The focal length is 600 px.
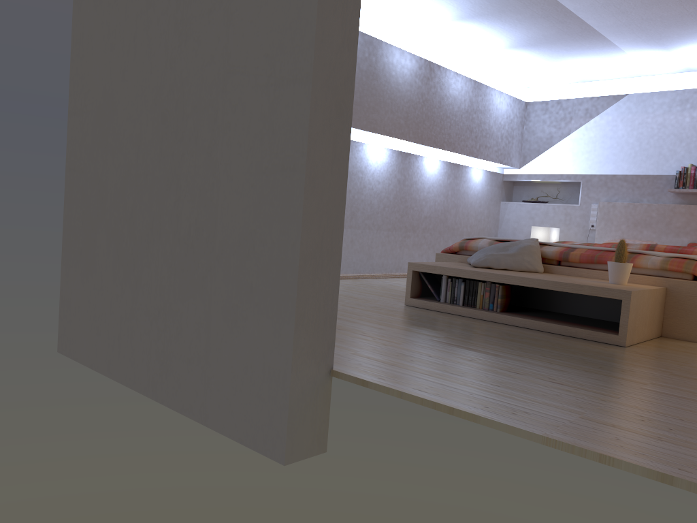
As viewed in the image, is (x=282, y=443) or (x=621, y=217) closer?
(x=282, y=443)

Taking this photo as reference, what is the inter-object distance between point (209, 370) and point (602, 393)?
60.0 inches

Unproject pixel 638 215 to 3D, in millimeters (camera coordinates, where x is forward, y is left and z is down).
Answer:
(6563, -3149, -500)

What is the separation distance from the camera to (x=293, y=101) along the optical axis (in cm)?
213

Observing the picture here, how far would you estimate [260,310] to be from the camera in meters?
2.25

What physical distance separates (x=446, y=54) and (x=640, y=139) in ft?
7.81

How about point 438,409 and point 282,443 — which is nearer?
point 438,409

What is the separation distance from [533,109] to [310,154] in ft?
20.0

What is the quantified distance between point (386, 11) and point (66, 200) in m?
3.20

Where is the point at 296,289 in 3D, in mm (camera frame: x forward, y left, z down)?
(2119, 183, 97)

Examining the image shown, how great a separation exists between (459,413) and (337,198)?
87 cm

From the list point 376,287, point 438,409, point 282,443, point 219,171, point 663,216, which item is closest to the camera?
point 438,409

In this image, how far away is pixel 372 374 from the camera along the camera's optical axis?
7.39 feet

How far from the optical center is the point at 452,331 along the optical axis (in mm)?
3331

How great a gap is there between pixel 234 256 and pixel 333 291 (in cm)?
42

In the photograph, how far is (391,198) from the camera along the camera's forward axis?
20.2 ft

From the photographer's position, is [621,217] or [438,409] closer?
[438,409]

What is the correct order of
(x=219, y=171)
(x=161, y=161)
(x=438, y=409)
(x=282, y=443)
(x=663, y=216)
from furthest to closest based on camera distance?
(x=663, y=216)
(x=161, y=161)
(x=219, y=171)
(x=282, y=443)
(x=438, y=409)

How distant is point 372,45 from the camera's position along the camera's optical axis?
5382mm

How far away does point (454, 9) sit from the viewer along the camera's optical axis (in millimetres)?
5031

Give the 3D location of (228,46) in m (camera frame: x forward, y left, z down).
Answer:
(2.39, 0.48, -0.85)

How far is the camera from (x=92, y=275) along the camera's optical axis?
3.20 meters

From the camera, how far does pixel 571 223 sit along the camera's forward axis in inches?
282
